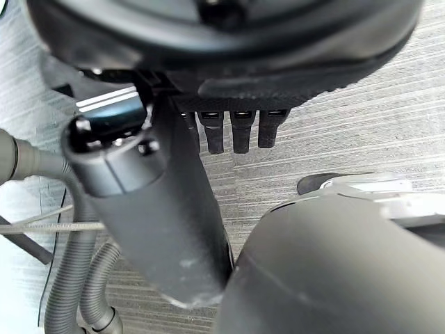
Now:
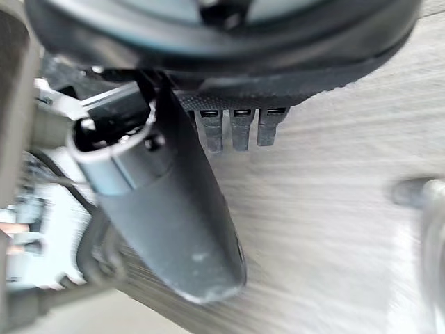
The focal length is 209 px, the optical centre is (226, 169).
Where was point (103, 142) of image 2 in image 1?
on the gripper
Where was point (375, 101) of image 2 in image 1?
[343, 95]
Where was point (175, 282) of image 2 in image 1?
on the gripper
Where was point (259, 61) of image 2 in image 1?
on the gripper
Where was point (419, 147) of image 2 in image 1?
[387, 134]
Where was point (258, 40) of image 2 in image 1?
on the gripper
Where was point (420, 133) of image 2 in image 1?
[386, 122]
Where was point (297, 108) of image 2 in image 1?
hidden
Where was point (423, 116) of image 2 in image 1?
[387, 106]
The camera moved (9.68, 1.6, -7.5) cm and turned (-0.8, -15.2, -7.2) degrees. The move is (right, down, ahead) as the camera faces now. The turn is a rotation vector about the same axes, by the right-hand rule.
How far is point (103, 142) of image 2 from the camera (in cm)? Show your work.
Same point in image 1: it moves with the camera, so can't triangulate
Depth by eye ≈ 5.7 cm
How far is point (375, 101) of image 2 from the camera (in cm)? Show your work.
Same point in image 1: (343, 95)
Lens distortion: small
Without the rotation = (343, 95) rotated by (0.8, 15.2, 7.2) degrees = (444, 97)
Shift in x = 444 - 375 = 69 px
Pixels from centre = 444 - 226 = 218 px
Depth = (focal length × move right - pixels from centre × move ahead) / shift = (209 × 9.68 - 218 × (-7.5)) / 69 = (2023.12 - (-1635)) / 69 = 3658.12 / 69 = 53.0 cm
